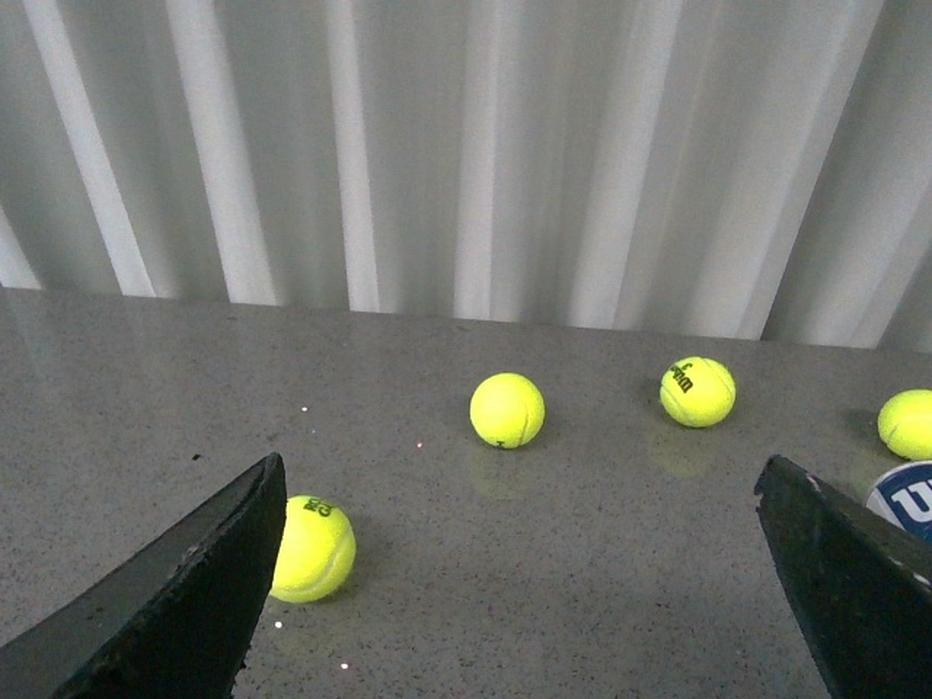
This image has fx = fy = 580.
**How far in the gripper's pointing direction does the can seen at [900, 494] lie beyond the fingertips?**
19.6cm

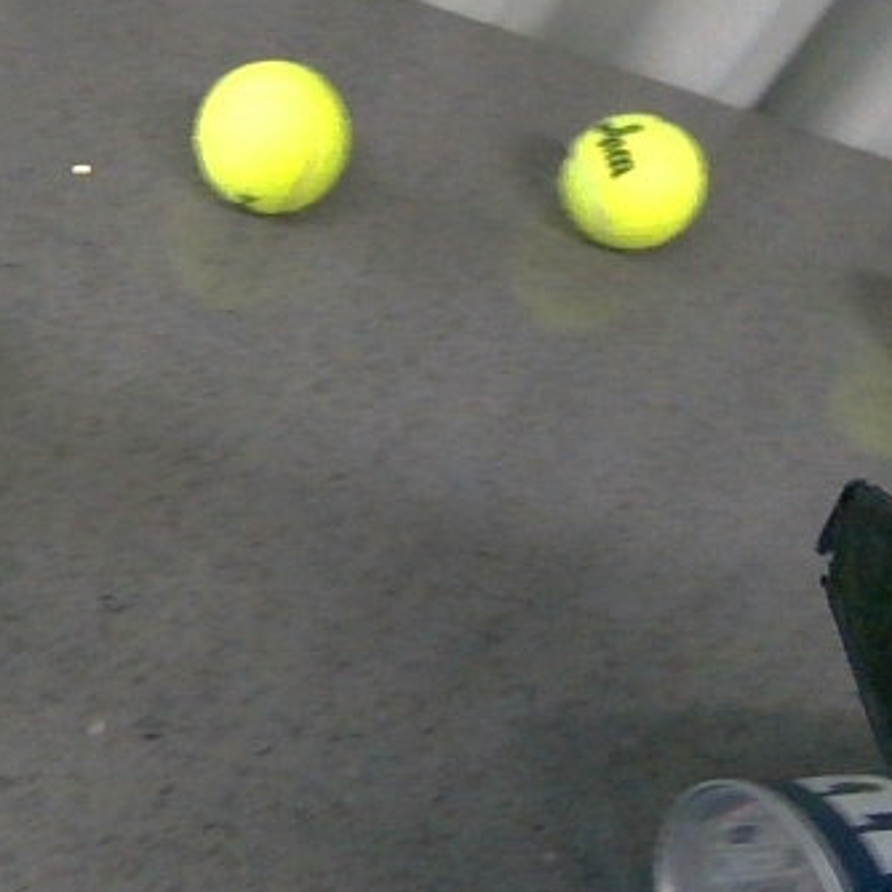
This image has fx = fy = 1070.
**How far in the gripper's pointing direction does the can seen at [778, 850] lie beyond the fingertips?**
9.1cm

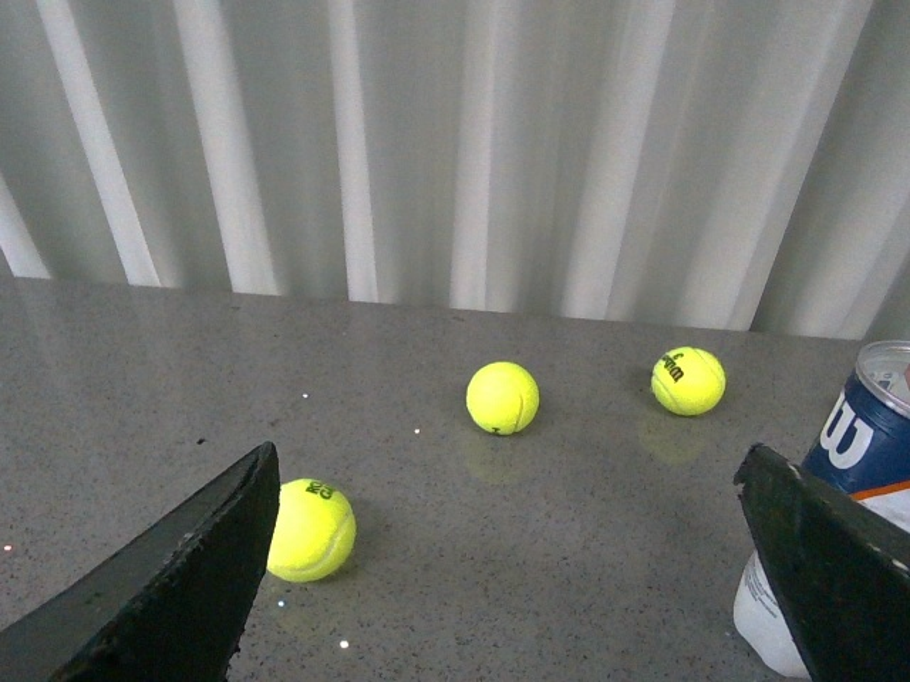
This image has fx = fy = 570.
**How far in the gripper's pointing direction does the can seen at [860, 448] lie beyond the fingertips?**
13.4cm

